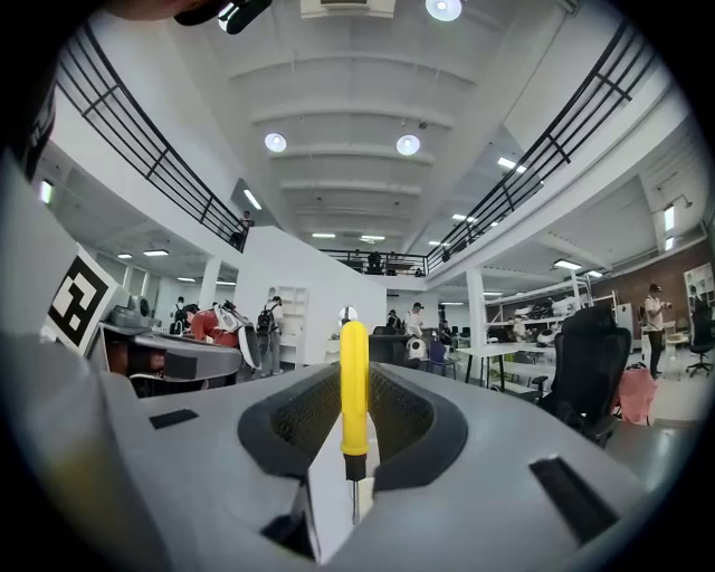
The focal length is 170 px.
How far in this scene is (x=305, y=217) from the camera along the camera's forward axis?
7.88 metres

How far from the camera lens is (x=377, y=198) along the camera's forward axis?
21.543 feet

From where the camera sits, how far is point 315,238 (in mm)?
9337

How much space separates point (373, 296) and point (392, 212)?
15.994ft

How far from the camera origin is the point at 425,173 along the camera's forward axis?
5.18 meters

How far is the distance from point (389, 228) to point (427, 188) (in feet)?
10.29

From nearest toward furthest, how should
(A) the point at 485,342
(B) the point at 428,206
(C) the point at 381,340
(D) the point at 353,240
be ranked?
(C) the point at 381,340 → (A) the point at 485,342 → (B) the point at 428,206 → (D) the point at 353,240

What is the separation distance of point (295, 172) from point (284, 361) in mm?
6297

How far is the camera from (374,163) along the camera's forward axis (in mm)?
5066

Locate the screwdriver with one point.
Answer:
[354, 385]

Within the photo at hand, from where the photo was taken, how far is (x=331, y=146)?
451.0cm

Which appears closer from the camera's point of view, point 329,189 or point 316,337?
point 316,337

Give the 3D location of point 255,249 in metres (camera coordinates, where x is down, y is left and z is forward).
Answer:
(-0.866, 2.821, 4.237)

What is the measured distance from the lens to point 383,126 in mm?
3777

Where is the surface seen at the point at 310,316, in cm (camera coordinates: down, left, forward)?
(84.9, 110.4, 384.9)

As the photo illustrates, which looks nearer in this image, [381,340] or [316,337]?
[381,340]

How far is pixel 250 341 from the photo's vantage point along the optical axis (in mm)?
1548

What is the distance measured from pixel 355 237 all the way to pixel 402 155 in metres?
5.21
